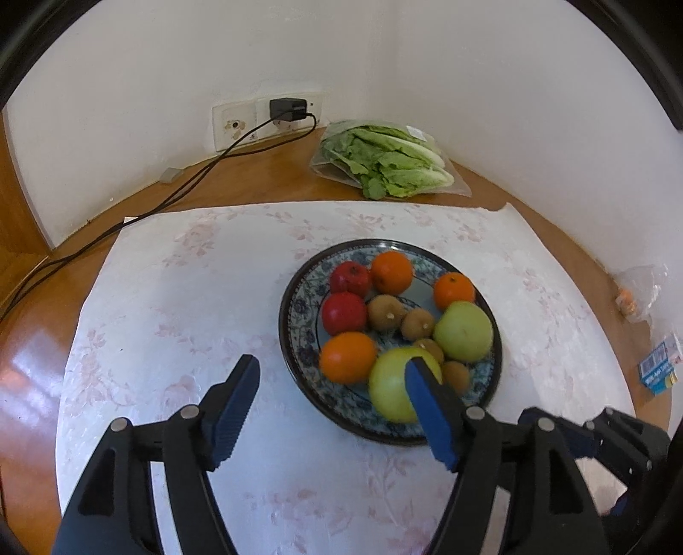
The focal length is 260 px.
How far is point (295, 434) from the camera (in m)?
0.14
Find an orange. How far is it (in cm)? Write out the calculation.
Location: (347, 357)
Endpoints: (348, 331), (348, 384)
Span in pixels = 384 - 331 = 53 px
Real span ~ 3.1 cm
Depth = focal length * real span / span in pixels = 260 * 3.1 / 53 = 15.2 cm
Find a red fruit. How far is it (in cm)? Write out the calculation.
Location: (345, 313)
Endpoints: (321, 316), (366, 308)
Span in pixels = sqrt((366 - 321)**2 + (316 - 308)**2) = 46 px
Real span ~ 3.0 cm
Depth = focal length * real span / span in pixels = 260 * 3.0 / 46 = 17.0 cm
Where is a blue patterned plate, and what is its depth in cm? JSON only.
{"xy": [347, 405], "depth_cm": 14.9}
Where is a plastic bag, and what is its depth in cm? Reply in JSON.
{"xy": [385, 159], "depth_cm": 32.4}
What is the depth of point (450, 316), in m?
0.16
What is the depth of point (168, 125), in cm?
28.9
